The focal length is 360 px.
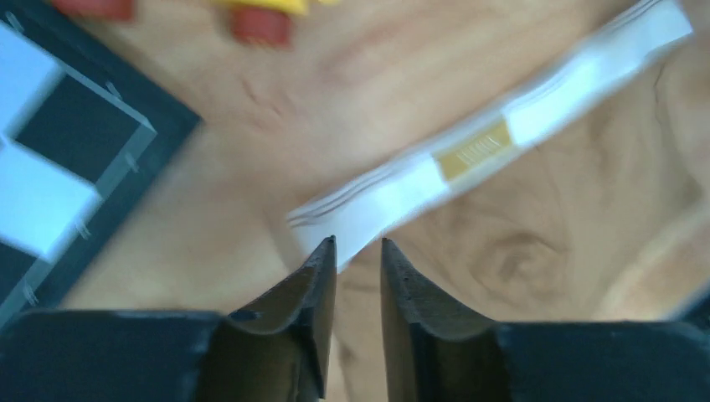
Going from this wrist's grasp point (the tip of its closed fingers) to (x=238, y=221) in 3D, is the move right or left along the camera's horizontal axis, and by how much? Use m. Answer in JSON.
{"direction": "left", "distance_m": 0.065}

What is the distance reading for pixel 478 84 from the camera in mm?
222

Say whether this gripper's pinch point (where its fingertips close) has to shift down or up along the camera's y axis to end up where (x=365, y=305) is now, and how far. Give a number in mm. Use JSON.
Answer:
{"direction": "down", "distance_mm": 48}

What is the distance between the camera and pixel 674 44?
0.886 feet

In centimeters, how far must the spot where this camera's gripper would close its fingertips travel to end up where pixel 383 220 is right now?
6.9

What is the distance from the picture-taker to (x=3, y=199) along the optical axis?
14.0 cm

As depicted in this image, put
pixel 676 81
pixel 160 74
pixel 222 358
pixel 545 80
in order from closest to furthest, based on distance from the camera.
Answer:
pixel 222 358 < pixel 160 74 < pixel 545 80 < pixel 676 81

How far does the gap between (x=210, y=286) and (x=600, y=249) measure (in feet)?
0.990

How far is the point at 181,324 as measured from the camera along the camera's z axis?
0.034 m

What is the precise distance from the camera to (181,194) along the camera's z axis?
7.13 inches

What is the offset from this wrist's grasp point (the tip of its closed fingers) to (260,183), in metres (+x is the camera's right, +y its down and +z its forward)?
(-0.052, -0.028, 0.044)

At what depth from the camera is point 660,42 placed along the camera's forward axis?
0.838 feet

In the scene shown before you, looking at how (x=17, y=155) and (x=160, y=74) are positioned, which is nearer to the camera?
(x=17, y=155)

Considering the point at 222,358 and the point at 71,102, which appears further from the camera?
the point at 71,102

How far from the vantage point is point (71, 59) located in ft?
0.446

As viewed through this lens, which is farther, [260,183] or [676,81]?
[676,81]

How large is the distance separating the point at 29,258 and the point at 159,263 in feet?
0.167

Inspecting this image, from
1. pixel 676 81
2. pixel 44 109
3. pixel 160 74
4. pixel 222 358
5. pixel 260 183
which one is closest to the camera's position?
pixel 222 358

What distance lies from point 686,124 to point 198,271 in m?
0.387

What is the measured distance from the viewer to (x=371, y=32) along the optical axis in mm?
192

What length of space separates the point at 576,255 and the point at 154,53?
12.52 inches

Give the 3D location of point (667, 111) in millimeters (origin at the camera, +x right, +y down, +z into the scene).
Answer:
(245, -74, 286)

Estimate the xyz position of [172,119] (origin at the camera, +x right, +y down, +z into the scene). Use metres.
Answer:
(-0.081, -0.036, 0.153)

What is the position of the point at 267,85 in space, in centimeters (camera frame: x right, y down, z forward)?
(-4.7, -6.0, 18.1)

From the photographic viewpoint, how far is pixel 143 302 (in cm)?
18.9

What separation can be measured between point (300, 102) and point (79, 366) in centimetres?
17.2
